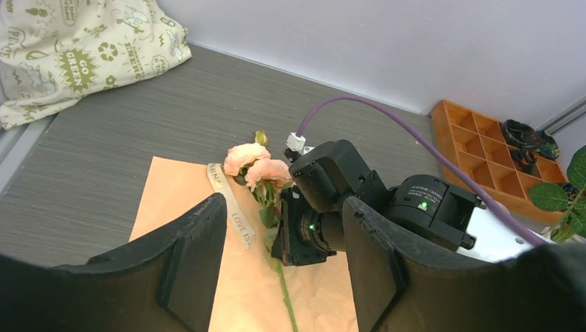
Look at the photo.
What is the distance between the camera and the point at 87,97 in centimetres? Looks like 53.0 cm.
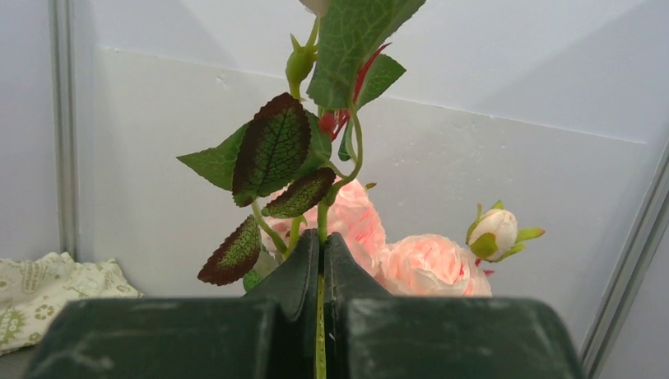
What is the distance between the camera and the point at 641,171 in centimetres? Looks like 63.2 cm.
